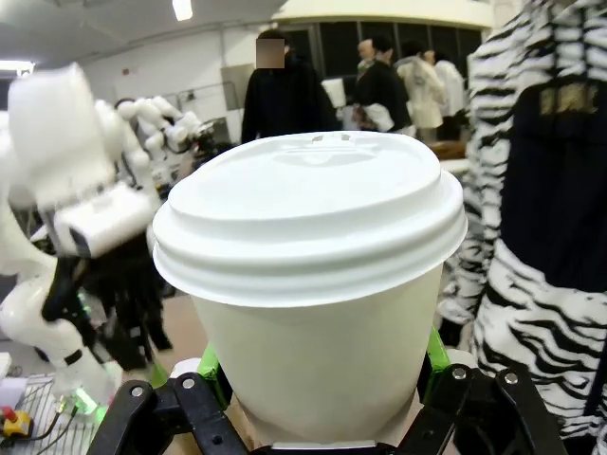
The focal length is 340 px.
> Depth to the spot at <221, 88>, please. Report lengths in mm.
Around 5733 millimetres.
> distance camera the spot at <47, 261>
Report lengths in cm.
The depth is 66.4 centimetres.
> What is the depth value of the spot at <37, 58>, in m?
Looks like 3.505 metres.
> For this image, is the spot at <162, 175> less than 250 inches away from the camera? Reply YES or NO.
YES
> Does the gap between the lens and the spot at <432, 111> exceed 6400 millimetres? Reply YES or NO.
NO
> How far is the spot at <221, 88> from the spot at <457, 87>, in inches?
Somewhere around 158.0 inches.
